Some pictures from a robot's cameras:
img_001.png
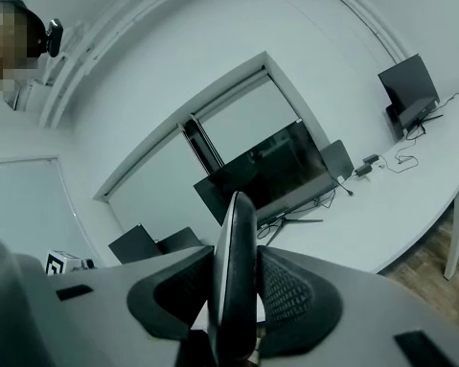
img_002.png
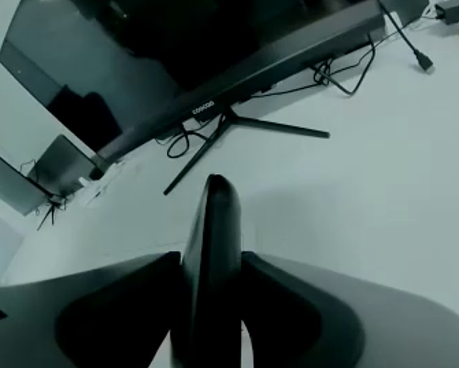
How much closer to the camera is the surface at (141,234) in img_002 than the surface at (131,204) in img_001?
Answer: 922 mm.
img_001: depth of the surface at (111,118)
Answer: 1054 mm.
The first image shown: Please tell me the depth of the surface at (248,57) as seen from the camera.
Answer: 762 mm.
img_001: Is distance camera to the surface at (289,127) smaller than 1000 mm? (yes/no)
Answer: Yes.
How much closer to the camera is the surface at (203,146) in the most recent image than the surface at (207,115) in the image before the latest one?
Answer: 631 mm.
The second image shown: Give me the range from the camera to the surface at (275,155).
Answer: 321 mm.
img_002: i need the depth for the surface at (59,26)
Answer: 205 mm.
